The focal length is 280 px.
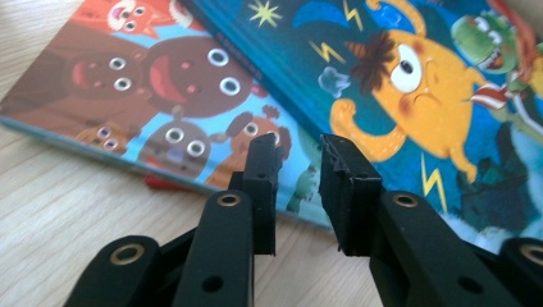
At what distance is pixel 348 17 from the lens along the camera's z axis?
0.156 m

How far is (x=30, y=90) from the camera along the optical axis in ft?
0.322

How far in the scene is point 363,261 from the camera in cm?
13.7

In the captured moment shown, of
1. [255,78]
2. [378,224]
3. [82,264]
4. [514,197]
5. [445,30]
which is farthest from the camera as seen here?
[445,30]

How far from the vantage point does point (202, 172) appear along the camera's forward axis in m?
0.107

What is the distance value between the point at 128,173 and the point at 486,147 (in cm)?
18.7

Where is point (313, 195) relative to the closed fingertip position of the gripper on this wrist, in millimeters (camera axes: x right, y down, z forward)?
(8, 16, 6)

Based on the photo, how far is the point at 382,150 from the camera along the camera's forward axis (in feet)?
0.435

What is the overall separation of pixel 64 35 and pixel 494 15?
274 mm

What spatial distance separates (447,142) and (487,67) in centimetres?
7.8

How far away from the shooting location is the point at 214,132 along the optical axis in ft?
0.373

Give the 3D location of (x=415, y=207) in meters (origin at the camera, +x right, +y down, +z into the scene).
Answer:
(0.035, 0.013, 0.067)

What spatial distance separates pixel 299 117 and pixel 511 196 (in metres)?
0.126

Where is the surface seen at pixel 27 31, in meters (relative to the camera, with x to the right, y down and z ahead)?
(-0.112, -0.056, 0.126)

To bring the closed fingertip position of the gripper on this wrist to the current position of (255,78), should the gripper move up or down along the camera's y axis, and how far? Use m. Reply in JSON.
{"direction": "up", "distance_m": 0.037}

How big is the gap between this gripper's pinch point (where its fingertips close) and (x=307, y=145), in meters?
0.017

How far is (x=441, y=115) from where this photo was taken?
154mm

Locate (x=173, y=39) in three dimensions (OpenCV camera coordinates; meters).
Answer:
(-0.044, -0.051, 0.124)

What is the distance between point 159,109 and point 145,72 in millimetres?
18

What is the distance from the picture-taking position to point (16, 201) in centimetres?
10.2

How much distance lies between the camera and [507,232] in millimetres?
137

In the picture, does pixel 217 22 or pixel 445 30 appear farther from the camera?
pixel 445 30

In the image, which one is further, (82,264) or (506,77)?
(506,77)

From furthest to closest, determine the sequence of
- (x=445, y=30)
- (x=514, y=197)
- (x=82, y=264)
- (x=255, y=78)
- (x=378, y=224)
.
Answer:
(x=445, y=30), (x=514, y=197), (x=255, y=78), (x=82, y=264), (x=378, y=224)

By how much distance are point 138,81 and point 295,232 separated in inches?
3.73

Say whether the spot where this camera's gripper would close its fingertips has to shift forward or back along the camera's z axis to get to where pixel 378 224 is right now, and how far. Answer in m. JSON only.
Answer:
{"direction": "back", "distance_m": 0.039}
